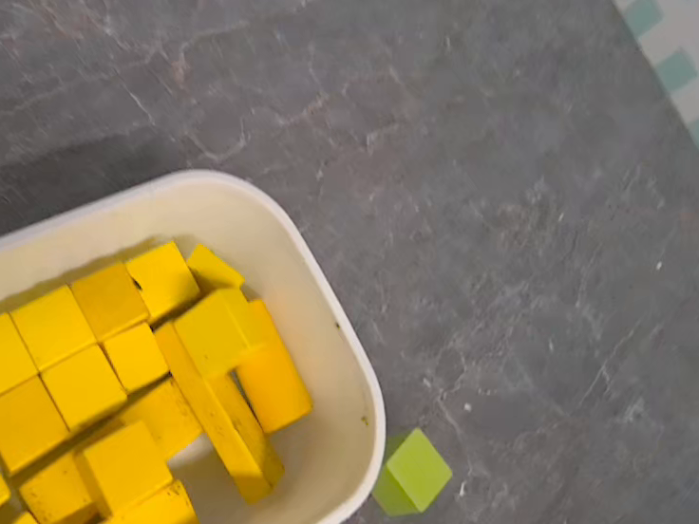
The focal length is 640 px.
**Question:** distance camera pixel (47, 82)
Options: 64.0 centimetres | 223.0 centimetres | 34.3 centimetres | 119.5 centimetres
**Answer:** 34.3 centimetres

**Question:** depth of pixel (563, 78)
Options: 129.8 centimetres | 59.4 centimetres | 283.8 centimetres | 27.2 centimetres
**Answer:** 59.4 centimetres

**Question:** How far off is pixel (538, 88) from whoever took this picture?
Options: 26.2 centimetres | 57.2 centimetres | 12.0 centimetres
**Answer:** 57.2 centimetres

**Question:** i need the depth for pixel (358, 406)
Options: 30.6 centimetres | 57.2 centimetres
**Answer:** 30.6 centimetres

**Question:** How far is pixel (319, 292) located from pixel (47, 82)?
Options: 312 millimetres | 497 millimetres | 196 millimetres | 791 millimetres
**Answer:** 196 millimetres

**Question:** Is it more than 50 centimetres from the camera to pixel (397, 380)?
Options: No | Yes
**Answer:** No

